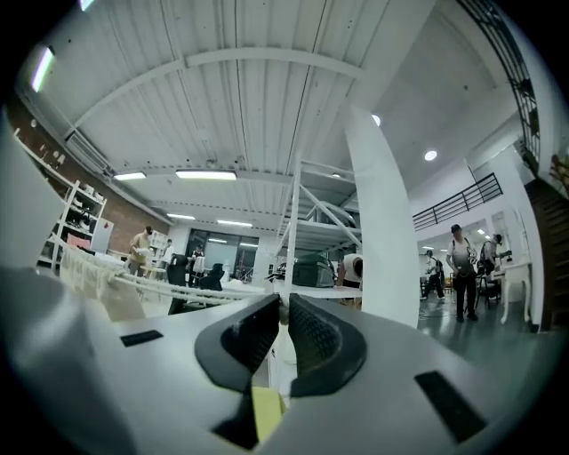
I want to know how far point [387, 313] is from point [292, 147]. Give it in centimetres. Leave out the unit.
218.7
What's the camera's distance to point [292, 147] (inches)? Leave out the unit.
73.3
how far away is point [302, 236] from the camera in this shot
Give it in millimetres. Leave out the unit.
1141
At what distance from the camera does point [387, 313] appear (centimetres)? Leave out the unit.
48.5
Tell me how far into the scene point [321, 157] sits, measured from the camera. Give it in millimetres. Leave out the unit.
1996
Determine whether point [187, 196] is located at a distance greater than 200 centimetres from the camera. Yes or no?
Yes.
